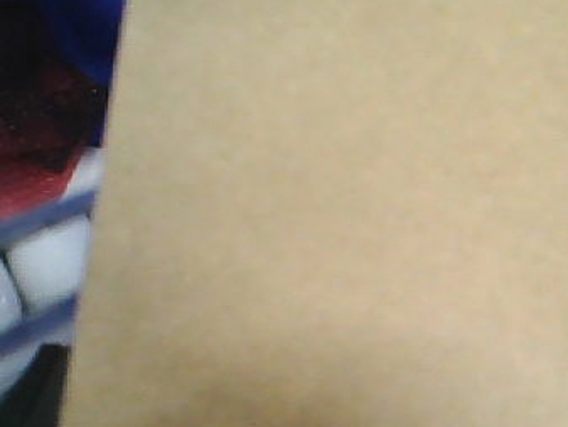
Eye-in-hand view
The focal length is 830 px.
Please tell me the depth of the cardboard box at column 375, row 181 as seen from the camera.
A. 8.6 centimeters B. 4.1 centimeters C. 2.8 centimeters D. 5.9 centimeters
A

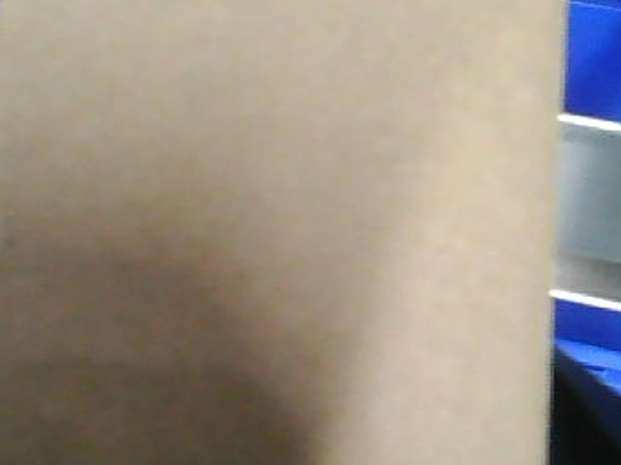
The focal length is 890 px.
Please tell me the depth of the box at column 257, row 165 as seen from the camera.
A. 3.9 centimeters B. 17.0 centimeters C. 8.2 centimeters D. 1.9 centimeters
C

